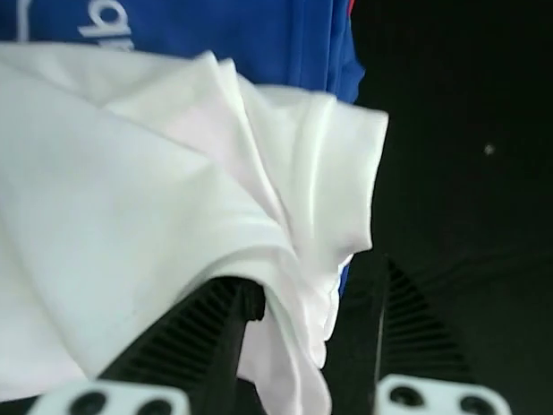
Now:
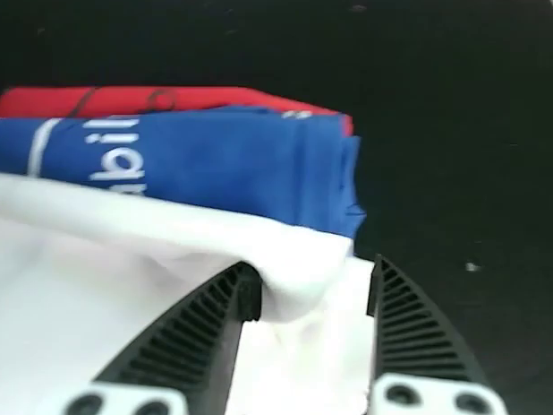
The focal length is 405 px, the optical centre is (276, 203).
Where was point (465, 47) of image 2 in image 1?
out of view
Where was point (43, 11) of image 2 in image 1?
out of view
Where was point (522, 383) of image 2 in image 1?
[532, 264]
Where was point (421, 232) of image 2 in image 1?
[442, 107]
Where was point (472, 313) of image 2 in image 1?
[487, 193]
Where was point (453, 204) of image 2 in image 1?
[481, 76]
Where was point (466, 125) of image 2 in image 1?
out of view
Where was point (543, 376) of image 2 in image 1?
out of view
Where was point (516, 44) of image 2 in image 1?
out of view
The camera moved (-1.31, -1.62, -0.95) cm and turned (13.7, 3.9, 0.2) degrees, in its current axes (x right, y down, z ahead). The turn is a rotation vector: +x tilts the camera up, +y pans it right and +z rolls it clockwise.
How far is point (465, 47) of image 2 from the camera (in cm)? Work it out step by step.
In image 1: out of view, so can't triangulate
Depth ≈ 30.8 cm
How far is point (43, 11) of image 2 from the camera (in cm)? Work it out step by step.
In image 1: out of view, so can't triangulate
Depth ≈ 24.0 cm
